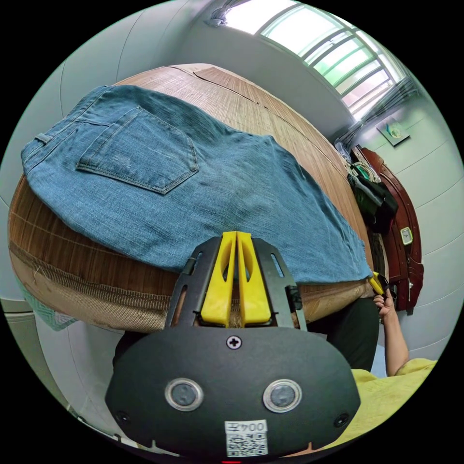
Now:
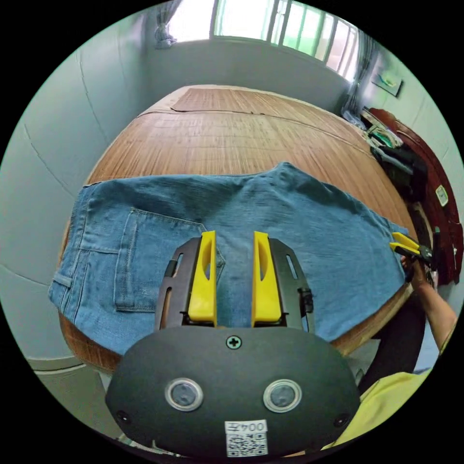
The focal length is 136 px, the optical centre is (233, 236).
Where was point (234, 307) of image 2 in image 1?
[196, 202]
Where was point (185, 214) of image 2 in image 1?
[180, 125]
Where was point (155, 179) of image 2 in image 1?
[169, 96]
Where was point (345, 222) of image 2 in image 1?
[309, 197]
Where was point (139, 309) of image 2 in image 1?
[100, 172]
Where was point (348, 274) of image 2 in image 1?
[306, 234]
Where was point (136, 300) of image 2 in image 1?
[102, 162]
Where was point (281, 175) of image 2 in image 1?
[264, 141]
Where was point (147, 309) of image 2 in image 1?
[108, 173]
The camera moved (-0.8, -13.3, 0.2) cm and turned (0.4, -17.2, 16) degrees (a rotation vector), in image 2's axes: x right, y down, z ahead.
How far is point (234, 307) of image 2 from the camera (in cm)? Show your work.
In image 1: (196, 202)
Lens distortion: too large to triangulate
Estimated depth ≈ 17.5 cm
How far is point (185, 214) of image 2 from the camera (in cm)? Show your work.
In image 1: (180, 125)
Lens distortion: too large to triangulate
Estimated depth ≈ 21.2 cm
